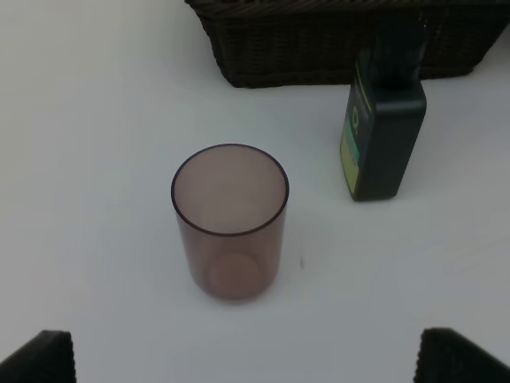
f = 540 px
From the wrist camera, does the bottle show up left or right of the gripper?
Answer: right
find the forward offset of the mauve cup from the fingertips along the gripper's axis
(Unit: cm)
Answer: 24.7 centimetres
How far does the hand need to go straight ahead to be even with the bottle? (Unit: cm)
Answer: 24.5 centimetres
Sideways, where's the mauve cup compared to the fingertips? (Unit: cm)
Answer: left by 0.3 centimetres
